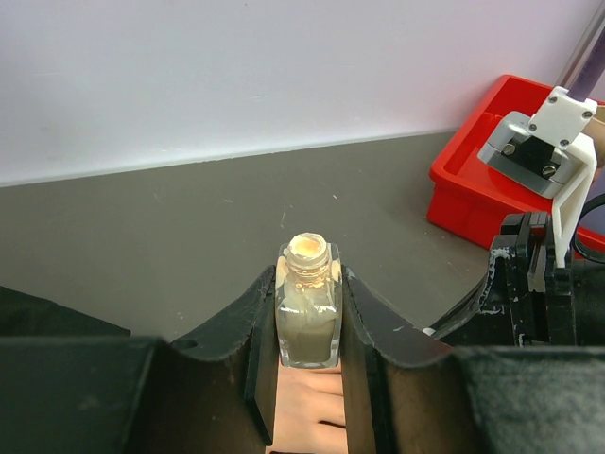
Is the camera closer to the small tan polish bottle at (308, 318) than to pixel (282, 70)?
Yes.
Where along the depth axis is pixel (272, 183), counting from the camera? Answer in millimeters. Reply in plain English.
I'd estimate 497 millimeters.
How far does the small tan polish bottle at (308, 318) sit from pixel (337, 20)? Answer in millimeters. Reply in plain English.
~502 millimeters
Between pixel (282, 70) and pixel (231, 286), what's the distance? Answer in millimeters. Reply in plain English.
Somewhere around 314 millimeters.
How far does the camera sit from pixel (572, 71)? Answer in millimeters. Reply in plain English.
Depth: 722 millimeters.
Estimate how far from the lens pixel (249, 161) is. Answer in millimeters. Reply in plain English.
Around 528 millimeters.
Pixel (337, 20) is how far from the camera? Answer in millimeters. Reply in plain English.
Its depth is about 493 millimeters.
